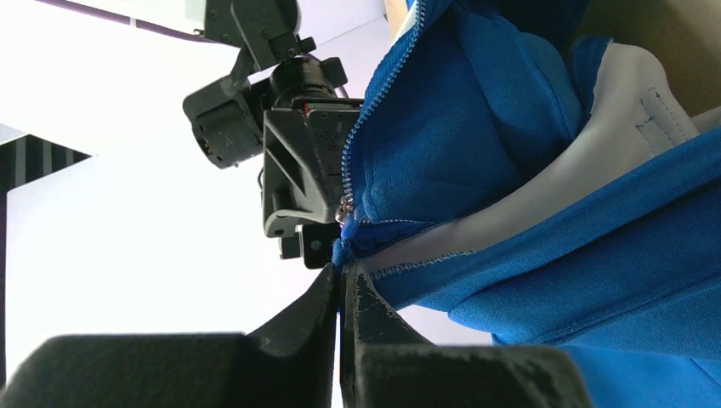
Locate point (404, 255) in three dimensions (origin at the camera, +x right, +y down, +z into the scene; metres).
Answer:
(0.019, 0.021, 0.157)

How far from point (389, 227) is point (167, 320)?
0.919 metres

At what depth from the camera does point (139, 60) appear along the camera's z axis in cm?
87.6

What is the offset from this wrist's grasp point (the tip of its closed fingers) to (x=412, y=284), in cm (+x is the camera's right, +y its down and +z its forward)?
(2.9, 0.8, 0.5)

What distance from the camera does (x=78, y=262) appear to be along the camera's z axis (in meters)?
0.995

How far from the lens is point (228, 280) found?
88.8 cm

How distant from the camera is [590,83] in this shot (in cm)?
18.2

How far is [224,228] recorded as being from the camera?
0.930 metres

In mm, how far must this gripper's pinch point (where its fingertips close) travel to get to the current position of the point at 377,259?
17

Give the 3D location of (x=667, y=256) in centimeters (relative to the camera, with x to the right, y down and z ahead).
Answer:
(11.5, 1.9, 13.6)

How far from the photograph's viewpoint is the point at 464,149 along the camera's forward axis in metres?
0.165

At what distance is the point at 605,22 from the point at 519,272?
0.198m

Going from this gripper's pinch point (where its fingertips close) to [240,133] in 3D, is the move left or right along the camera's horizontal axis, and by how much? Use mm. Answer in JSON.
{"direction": "left", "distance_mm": 93}

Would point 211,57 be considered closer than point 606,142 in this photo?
No

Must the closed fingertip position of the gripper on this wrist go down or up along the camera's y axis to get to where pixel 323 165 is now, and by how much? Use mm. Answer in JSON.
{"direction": "up", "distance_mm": 46}

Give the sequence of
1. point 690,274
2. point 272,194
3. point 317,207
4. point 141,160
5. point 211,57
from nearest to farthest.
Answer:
1. point 690,274
2. point 317,207
3. point 272,194
4. point 211,57
5. point 141,160

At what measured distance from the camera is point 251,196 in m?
0.937

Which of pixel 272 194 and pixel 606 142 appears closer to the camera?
pixel 606 142

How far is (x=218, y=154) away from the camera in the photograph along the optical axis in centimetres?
31.4

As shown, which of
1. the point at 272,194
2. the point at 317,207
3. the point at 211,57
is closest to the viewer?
the point at 317,207

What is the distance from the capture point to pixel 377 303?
0.099 m

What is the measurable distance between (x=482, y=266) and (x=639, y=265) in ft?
0.192

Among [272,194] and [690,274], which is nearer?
[690,274]

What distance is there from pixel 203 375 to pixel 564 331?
0.158m

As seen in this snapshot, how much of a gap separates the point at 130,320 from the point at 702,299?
107.8 centimetres

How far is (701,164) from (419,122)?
0.102 metres

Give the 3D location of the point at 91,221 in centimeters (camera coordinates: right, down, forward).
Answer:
(-74.9, 4.6, 102.7)
